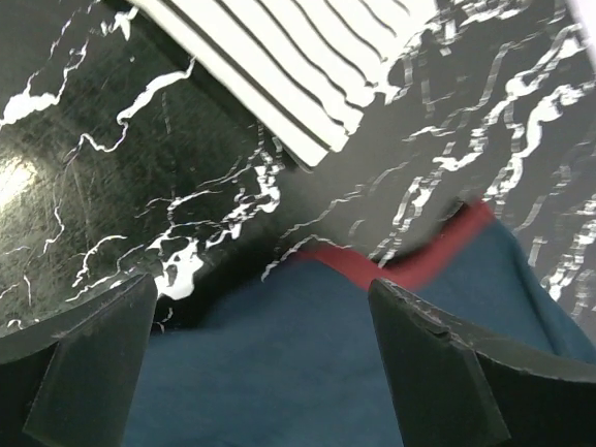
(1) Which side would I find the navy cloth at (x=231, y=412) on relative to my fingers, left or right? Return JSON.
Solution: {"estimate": "left"}
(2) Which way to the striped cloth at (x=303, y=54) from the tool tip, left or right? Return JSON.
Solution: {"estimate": "right"}
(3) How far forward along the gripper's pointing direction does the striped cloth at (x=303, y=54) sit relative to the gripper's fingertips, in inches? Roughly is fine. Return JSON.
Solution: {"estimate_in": 6}
